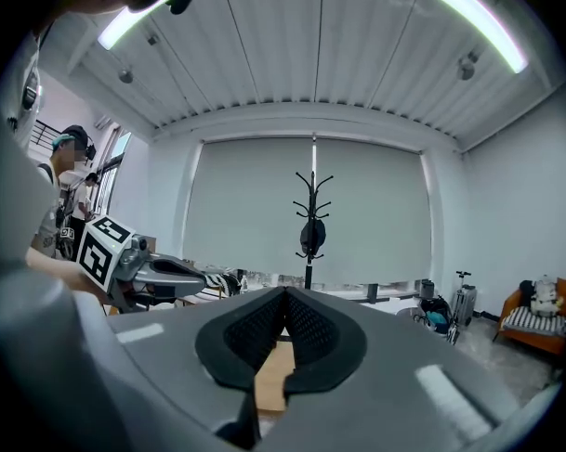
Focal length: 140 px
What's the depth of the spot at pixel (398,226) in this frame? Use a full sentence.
Relative to the camera, the spot at pixel (398,226) sits at a depth of 148 centimeters.

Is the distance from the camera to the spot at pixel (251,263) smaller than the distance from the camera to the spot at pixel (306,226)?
No

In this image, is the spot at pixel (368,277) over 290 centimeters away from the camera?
No

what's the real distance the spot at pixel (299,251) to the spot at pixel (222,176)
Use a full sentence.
The Euclidean distance from the spot at pixel (299,251) to the spot at pixel (222,176) measures 143 centimeters.

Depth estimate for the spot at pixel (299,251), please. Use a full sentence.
The camera is separated from the spot at pixel (299,251) by 159 centimeters.

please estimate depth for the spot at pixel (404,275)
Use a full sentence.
The spot at pixel (404,275) has a depth from the camera of 141 centimeters.

